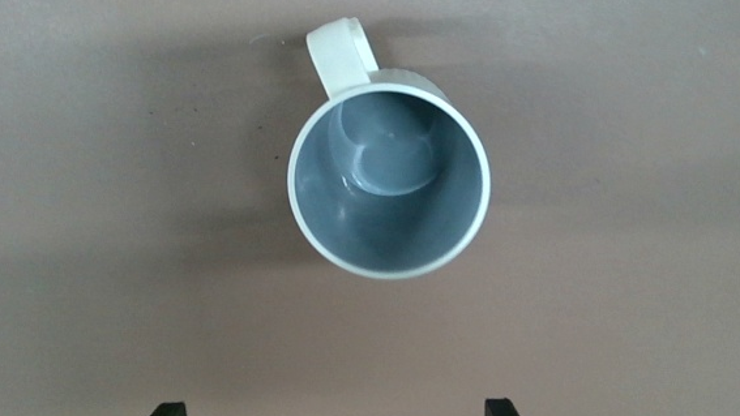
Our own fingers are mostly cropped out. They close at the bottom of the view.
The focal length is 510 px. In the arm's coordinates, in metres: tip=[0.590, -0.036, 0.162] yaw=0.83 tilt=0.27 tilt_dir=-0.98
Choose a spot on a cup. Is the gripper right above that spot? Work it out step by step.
Cup: at (389, 170)
Where the gripper would land: (368, 219)
Gap right in the picture: about 0.013 m
Gap up in the picture: about 0.033 m
Picture right, in the arm's axes = (cos(yaw), sin(yaw)) = (cos(0.83), sin(0.83)) = (0.675, 0.738)
Picture up, in the arm's axes = (-sin(yaw), cos(yaw)) = (-0.738, 0.675)
Move = gap right * picture right + gap up * picture up = 0.013 * (0.675, 0.738) + 0.033 * (-0.738, 0.675) = (-0.016, 0.032) m
New position = tip + move = (0.590, -0.036) + (-0.016, 0.032) = (0.574, -0.004) m
Length of the move = sqrt((-0.016)^2 + 0.032^2) = 0.036 m
Lined up (within 0.02 m)? 0.036 >= 0.02, so no
